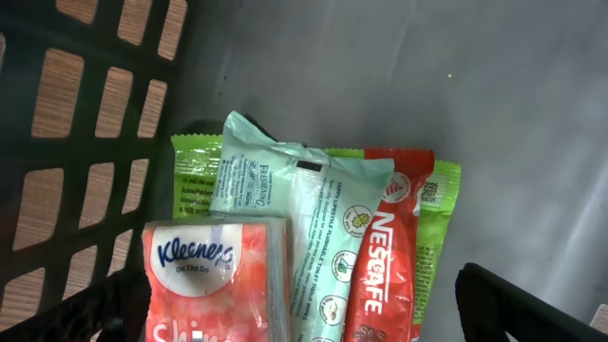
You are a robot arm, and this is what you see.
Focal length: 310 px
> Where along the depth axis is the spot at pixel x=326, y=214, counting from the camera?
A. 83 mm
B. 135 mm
B
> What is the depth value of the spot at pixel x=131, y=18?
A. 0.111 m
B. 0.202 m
A
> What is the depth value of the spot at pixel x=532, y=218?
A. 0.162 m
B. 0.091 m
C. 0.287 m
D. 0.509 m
A
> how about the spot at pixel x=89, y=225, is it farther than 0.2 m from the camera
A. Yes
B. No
B
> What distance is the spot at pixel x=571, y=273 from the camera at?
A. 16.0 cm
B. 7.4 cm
A
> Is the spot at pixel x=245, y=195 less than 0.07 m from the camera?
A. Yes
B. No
B
